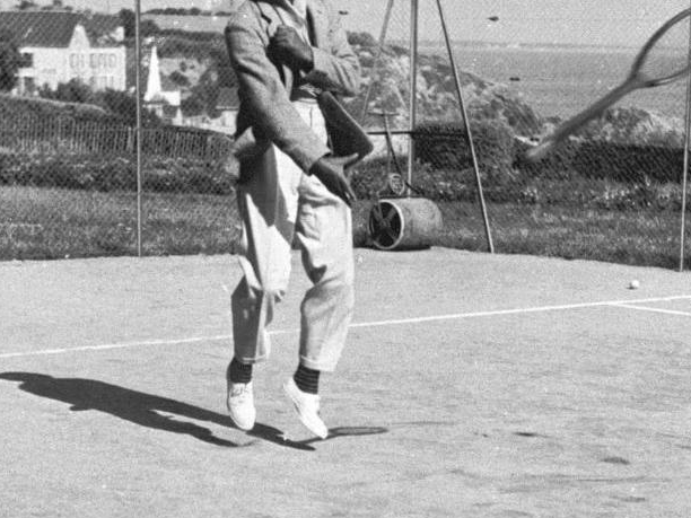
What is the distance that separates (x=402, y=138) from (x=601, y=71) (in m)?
2.65

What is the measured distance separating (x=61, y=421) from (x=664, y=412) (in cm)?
274

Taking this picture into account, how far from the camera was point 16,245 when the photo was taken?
14.7 meters

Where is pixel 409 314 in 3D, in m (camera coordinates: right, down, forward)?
(0.41, 0.36, 11.51)

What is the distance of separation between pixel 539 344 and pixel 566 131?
3948 mm

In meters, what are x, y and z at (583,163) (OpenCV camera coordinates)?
(2.43, -0.98, 18.24)

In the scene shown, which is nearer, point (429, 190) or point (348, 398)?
point (348, 398)

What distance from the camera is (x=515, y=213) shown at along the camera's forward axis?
58.1 feet

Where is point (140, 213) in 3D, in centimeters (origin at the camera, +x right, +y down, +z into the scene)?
(-168, -37, 1464)

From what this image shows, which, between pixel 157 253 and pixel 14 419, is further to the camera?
pixel 157 253

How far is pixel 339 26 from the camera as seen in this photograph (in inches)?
294

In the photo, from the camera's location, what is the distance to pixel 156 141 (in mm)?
16196

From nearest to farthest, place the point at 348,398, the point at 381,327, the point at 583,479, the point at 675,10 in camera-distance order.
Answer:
the point at 583,479 → the point at 348,398 → the point at 381,327 → the point at 675,10

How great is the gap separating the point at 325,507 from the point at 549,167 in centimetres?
1254

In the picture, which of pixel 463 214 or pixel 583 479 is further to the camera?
pixel 463 214

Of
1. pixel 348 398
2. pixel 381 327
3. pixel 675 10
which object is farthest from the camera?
pixel 675 10

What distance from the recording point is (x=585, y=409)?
823 centimetres

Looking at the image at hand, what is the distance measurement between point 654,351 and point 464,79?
6.84m

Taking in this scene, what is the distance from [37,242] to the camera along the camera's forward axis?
593 inches

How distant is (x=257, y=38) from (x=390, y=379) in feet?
7.87

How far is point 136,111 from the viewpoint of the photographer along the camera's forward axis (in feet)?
49.4

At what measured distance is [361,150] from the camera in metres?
7.21

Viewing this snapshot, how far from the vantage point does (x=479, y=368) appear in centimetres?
937
